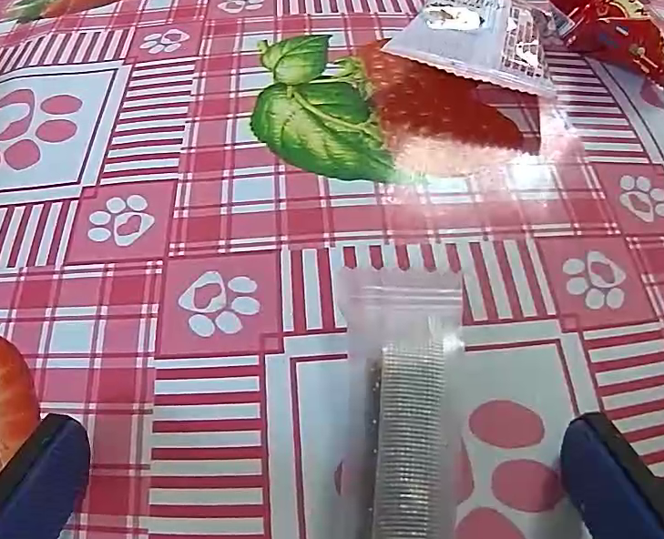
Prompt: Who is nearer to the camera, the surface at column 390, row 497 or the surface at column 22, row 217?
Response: the surface at column 390, row 497

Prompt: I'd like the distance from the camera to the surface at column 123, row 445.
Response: roughly 11.1 cm

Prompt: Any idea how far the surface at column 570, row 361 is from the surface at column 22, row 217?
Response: roughly 15.4 cm

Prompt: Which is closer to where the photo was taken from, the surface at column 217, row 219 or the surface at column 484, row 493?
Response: the surface at column 484, row 493

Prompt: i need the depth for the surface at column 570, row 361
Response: roughly 12.3 cm

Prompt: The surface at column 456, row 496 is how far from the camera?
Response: roughly 10.6 cm

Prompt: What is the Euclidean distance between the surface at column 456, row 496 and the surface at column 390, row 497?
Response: roughly 1.4 cm

